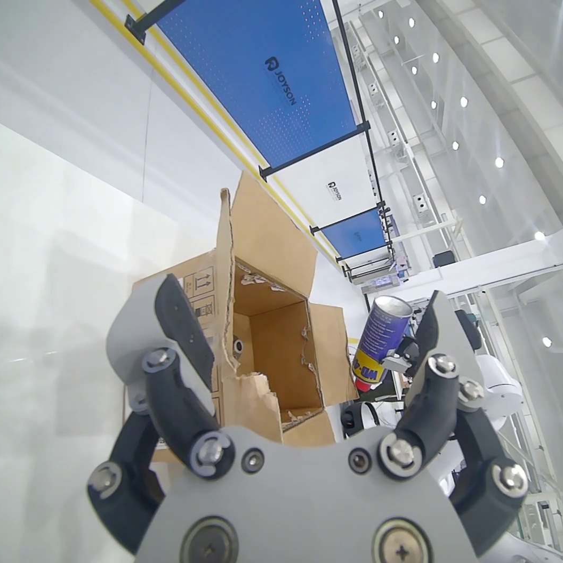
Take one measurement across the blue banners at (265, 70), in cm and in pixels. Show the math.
Real size ≈ 91.1 cm
Edges: (223, 106), (326, 21)
Apparent size = √((326 − 223)² + (106 − 21)²) = 134 px
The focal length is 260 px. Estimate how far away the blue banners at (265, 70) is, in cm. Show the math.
Distance from the camera = focal length × real size ÷ apparent size = 260 × 91.1 ÷ 134 = 176.8 cm
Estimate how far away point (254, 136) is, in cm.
218.7
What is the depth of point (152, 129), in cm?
136.9
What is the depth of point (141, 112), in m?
1.32
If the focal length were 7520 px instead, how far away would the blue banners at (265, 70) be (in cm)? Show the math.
Distance from the camera = focal length × real size ÷ apparent size = 7520 × 91.1 ÷ 134 = 5112.5 cm
